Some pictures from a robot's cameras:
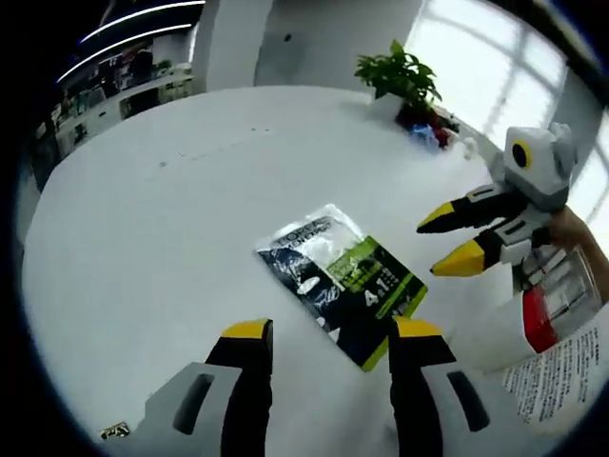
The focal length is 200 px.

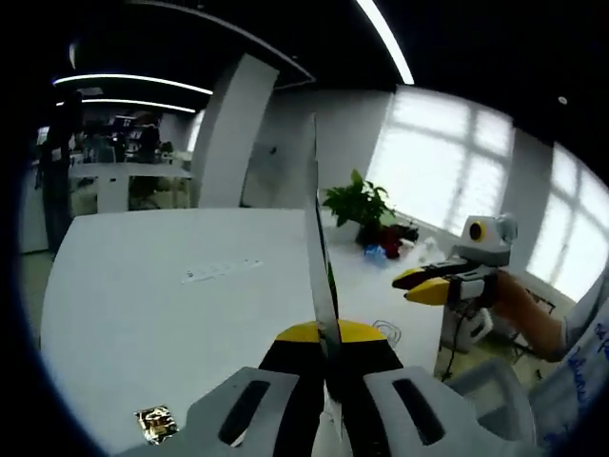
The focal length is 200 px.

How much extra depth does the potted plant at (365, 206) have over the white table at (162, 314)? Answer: The potted plant at (365, 206) sits 75.3 centimetres further back.
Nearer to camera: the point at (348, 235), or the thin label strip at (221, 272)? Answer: The thin label strip at (221, 272) is the nearer one.
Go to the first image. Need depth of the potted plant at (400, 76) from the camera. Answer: Depth: 53.9 centimetres.
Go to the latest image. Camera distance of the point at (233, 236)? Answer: The point at (233, 236) sits about 73.1 centimetres away.
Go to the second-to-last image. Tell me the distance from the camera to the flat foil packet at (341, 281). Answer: Approximately 18.6 centimetres.
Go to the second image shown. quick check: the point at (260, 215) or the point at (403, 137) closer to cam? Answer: the point at (260, 215)
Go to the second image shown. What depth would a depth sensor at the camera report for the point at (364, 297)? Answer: Roughly 59.6 centimetres.
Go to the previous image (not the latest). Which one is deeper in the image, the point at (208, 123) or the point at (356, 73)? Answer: That would be the point at (356, 73).
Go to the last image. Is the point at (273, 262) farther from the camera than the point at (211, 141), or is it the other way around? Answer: That's the point at (211, 141).
